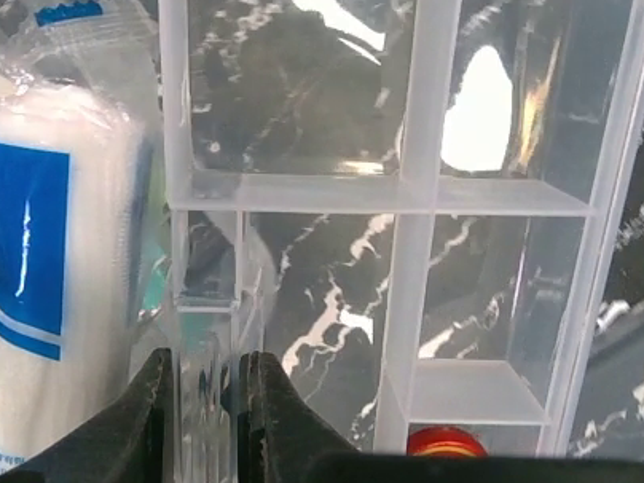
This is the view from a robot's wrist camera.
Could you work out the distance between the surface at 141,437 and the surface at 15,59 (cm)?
It's about 7.3 cm.
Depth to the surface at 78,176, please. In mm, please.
About 107 mm.
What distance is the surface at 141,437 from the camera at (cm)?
About 8.6 cm.
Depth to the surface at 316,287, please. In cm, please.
I'd say 32.9 cm.
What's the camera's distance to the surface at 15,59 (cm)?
I'd say 11.2 cm.
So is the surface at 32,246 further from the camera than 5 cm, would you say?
yes
